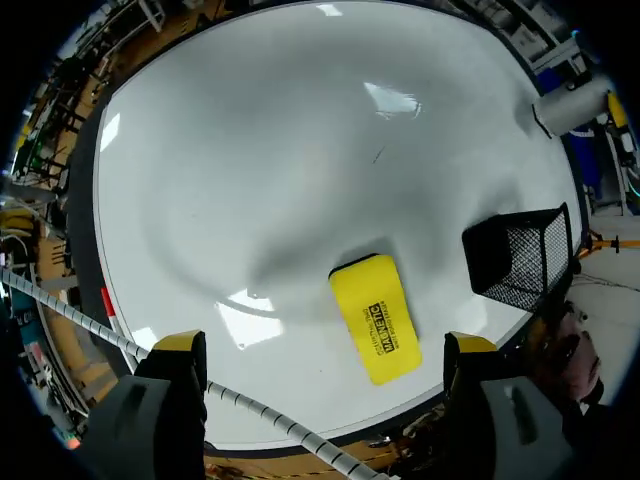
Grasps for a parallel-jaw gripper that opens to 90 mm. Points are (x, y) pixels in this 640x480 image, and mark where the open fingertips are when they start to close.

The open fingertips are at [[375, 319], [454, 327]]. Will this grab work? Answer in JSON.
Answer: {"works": false, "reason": "finger_hits_object"}

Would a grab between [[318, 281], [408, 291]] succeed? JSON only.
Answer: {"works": true}

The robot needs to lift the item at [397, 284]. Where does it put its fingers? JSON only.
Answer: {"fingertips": [[337, 337], [412, 303]]}

